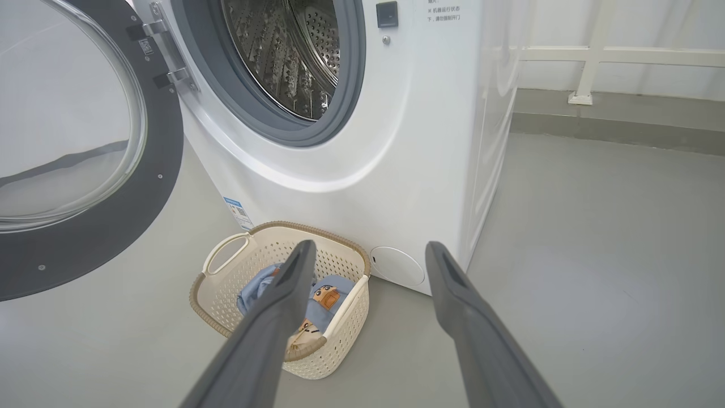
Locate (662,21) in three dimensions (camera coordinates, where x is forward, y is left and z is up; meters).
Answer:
(0.769, -0.912, 0.622)

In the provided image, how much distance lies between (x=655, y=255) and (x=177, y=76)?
38.85 inches

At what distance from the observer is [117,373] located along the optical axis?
0.544 meters

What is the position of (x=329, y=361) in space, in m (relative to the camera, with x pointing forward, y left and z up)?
(0.441, 0.051, -0.214)

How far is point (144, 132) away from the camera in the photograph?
0.464m

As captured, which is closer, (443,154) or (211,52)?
(443,154)

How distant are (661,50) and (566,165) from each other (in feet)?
1.527

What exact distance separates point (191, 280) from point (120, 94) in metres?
0.446

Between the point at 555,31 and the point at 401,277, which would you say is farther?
the point at 555,31

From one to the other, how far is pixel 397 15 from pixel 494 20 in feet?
0.310

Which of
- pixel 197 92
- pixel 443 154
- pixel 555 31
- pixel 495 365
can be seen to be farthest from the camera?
pixel 555 31

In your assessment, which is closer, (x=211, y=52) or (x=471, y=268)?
(x=211, y=52)

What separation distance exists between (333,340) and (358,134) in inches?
11.89

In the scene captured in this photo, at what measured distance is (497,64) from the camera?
32.5 centimetres

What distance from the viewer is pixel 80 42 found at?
0.375 metres

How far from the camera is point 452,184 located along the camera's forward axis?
1.152 feet

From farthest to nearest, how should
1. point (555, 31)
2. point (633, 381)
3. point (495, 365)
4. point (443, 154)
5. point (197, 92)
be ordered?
point (555, 31)
point (197, 92)
point (633, 381)
point (443, 154)
point (495, 365)

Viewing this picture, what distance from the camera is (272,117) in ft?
1.679

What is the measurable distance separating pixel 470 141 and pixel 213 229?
2.627 ft

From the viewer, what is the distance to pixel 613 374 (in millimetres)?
411

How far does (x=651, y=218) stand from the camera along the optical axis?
62.0cm

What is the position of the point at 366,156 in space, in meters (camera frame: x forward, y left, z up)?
(0.411, -0.006, 0.103)

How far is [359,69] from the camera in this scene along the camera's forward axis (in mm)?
339
